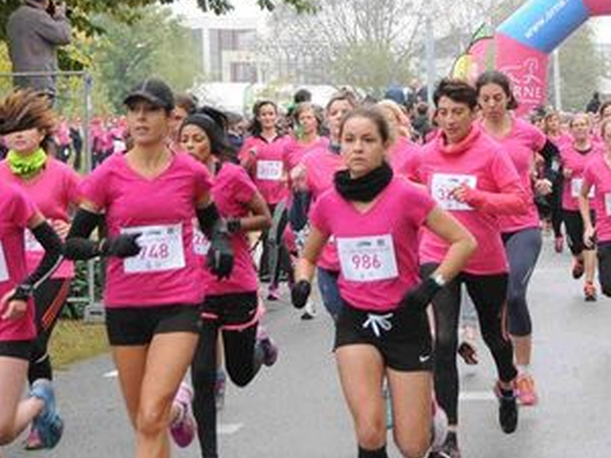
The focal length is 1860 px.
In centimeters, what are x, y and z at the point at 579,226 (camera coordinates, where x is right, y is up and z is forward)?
(278, 2, 1897)

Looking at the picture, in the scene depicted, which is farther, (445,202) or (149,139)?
(445,202)

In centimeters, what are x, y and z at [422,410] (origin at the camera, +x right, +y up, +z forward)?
(46, -71, 724)

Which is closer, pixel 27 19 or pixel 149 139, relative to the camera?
pixel 149 139

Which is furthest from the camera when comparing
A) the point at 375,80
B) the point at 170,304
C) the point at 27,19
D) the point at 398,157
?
the point at 375,80

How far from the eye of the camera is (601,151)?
49.8ft

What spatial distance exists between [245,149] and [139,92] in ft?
36.4

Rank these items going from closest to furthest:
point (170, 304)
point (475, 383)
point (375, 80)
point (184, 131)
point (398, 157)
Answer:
point (170, 304), point (184, 131), point (398, 157), point (475, 383), point (375, 80)

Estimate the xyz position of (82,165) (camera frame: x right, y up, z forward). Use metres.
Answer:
(-1.91, 0.54, 15.89)

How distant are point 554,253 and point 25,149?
677 inches

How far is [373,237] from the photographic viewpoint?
7.26m

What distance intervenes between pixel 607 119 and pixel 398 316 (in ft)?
27.7

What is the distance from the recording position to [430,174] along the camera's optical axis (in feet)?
31.6

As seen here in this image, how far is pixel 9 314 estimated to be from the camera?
7226mm

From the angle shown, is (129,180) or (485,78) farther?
(485,78)

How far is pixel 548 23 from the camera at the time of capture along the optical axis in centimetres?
3429

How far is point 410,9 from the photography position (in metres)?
78.1

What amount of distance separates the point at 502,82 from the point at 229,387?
3.22 metres

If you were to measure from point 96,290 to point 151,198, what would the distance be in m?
10.2

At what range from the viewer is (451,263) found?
7340 millimetres

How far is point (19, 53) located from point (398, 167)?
7.31 m

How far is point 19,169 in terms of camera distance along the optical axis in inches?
366

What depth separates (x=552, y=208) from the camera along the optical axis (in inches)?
951
